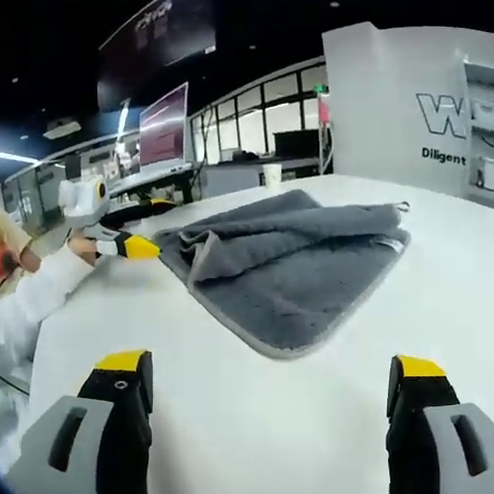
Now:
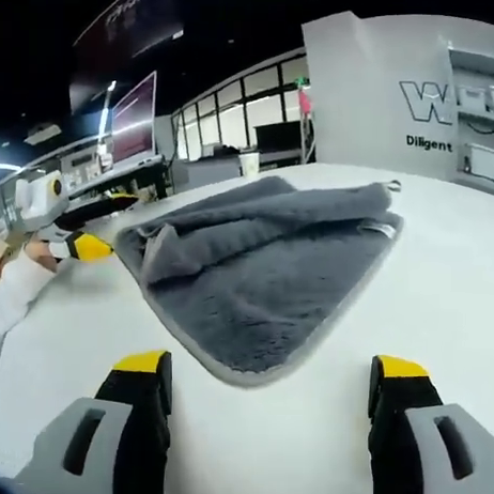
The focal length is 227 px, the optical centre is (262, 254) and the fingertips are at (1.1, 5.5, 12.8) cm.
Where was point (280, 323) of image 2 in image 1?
[308, 314]
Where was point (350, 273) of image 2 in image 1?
[363, 279]
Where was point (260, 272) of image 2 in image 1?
[290, 276]
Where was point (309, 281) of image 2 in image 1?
[329, 284]
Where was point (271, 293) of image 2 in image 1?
[299, 292]
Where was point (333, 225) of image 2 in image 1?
[349, 238]
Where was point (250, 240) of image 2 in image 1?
[282, 249]
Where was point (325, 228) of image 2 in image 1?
[343, 241]
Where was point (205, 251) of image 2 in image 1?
[246, 257]
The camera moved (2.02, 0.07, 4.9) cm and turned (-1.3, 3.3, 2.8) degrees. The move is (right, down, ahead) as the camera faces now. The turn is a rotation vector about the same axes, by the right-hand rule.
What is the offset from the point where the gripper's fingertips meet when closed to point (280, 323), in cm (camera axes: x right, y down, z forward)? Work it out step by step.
Same point in image 1: (308, 314)
Lens distortion: too large to triangulate
Depth by eye ≈ 15.3 cm
Right of the camera = (x - centre x) × depth / focal length = (280 - 262) × 15.3 / 227 = 1.2 cm
Down from the camera = (y - centre y) × depth / focal length = (323 - 254) × 15.3 / 227 = 4.7 cm
From the fingertips = (right, down, depth) - fingertips = (1.2, 4.7, 15.3) - (1.1, 5.5, 12.8) = (0.1, -0.8, 2.5) cm
Would the fingertips close on that exact spot? no
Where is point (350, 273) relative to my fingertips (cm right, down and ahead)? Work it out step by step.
Same point in image 1: (363, 279)
Lens distortion: small
Corrected for the turn = (363, 279) rotated by (1.3, -3.3, -2.8) degrees = (348, 269)
Shift in y = 269 - 273 = -4 px, too small to triangulate
Depth by eye ≈ 19.5 cm
Right of the camera ≈ 7.9 cm
Down from the camera ≈ 1.7 cm
From the fingertips = (right, down, depth) - fingertips = (7.9, 1.7, 19.5) - (1.1, 5.5, 12.8) = (6.8, -3.8, 6.7) cm
Would the fingertips close on that exact spot? no
